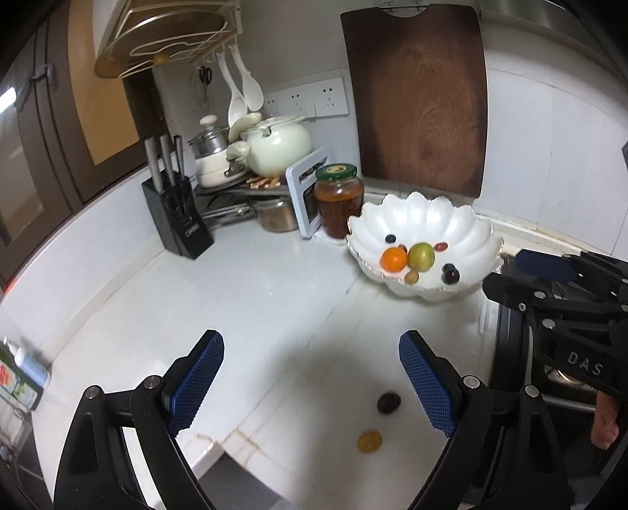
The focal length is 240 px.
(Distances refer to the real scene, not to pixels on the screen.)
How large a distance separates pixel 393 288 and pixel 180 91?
771 mm

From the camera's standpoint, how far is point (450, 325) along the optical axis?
0.974 ft

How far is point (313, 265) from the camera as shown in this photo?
1.510 ft

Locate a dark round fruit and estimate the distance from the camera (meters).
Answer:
[389, 402], 0.219 meters

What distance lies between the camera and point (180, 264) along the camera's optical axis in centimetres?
56.0

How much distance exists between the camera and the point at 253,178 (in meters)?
0.549

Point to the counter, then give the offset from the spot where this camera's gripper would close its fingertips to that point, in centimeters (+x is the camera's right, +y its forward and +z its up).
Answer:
(243,298), offset (-12.0, 29.2, -2.5)

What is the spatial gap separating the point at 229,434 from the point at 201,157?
60.0cm

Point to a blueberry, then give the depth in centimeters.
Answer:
(389,238), 45.0 centimeters

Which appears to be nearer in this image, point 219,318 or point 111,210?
point 219,318

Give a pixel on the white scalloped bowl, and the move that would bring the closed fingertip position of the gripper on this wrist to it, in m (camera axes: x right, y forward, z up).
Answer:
[420,220], offset (0.234, 0.338, 0.132)

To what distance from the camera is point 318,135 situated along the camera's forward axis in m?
0.537

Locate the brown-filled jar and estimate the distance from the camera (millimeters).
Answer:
(338,200), 438 millimeters

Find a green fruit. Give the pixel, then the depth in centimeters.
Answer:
(421, 256), 35.8 centimeters

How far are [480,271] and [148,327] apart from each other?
62.3cm

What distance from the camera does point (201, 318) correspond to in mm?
400

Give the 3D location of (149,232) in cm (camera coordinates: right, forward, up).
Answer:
(-48.7, 61.0, 10.3)

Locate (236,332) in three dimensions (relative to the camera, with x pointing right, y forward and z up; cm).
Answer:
(-11.7, 36.2, -10.7)

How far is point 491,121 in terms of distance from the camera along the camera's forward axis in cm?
28.9

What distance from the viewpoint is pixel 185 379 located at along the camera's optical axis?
7.1cm

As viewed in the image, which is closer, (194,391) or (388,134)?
(194,391)

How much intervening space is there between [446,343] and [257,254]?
0.413 m
